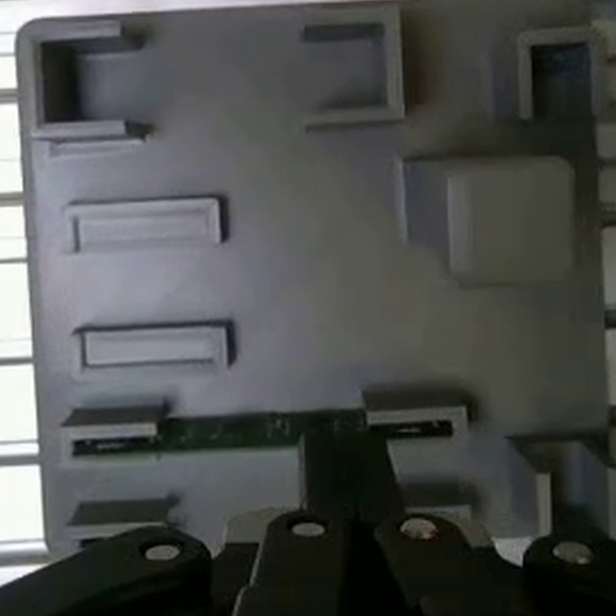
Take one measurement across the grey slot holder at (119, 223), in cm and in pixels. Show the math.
True size ≈ 5.6 cm
Opposite edges: (68, 228), (220, 221)
Size in pixels = sqrt((220 - 68)^2 + (228 - 221)^2) = 152 px
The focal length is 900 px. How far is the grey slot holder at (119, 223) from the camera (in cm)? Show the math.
Distance = focal length * true size / size in pixels = 900 * 5.6 / 152 = 33.2 cm
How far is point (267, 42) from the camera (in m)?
0.336
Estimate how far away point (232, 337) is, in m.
0.337
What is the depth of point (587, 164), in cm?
34.0
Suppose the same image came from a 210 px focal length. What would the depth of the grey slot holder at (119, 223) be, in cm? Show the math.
Distance = focal length * true size / size in pixels = 210 * 5.6 / 152 = 7.7 cm
